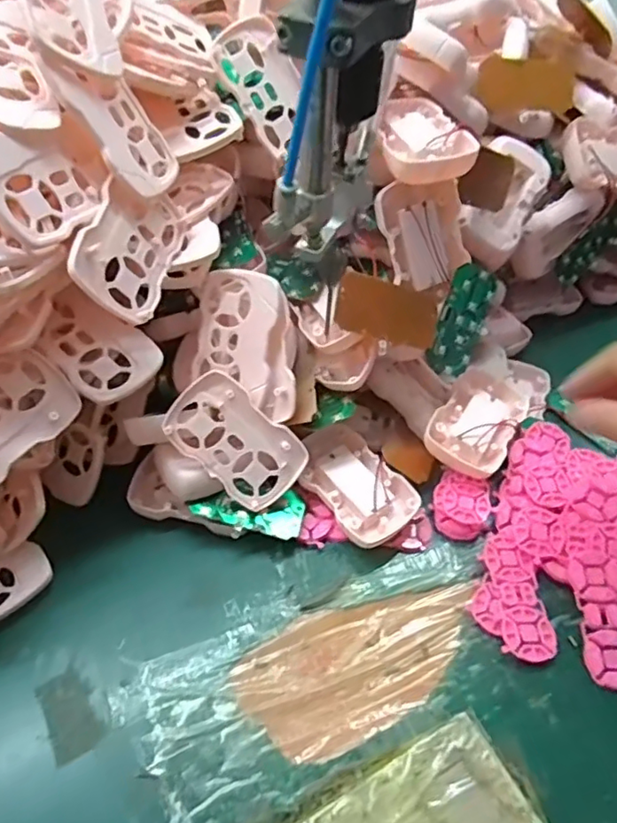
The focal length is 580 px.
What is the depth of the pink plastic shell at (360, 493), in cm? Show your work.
Edge pixels: (306, 437), (401, 531)
Actual size ≈ 9.1 cm
Apparent size = √((401 - 306)² + (531 - 437)²) = 134 px
Depth = focal length × actual size / apparent size = 580 × 9.1 / 134 = 39.4 cm
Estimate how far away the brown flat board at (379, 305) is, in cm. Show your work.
Edge pixels: (337, 295), (436, 326)
Actual size ≈ 6.7 cm
Apparent size = √((436 - 337)² + (326 - 295)²) = 104 px
Depth = focal length × actual size / apparent size = 580 × 6.7 / 104 = 37.4 cm
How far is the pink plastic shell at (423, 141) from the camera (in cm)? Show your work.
Edge pixels: (379, 143), (479, 143)
Actual size ≈ 6.3 cm
Apparent size = 479 - 379 = 100 px
Depth = focal length × actual size / apparent size = 580 × 6.3 / 100 = 36.5 cm
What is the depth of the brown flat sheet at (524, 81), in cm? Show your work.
Edge pixels: (475, 83), (573, 90)
Actual size ≈ 7.6 cm
Apparent size = √((573 - 475)² + (90 - 83)²) = 98 px
Depth = focal length × actual size / apparent size = 580 × 7.6 / 98 = 45.0 cm
